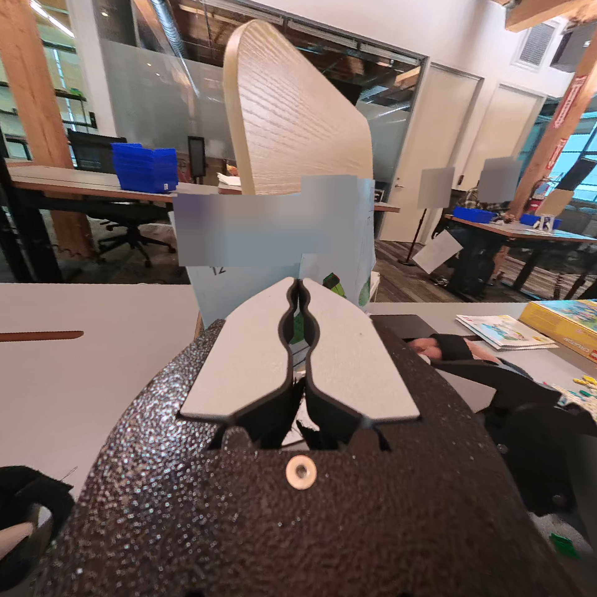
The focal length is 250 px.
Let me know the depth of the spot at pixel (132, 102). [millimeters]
2810 millimeters.
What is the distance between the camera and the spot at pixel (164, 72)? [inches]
108.5 inches.
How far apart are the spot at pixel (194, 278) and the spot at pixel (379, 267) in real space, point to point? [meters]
3.257 meters.
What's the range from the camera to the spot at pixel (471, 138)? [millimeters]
3881 millimeters.
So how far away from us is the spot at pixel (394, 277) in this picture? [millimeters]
2912 millimeters.
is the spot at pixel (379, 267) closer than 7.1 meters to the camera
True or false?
True.
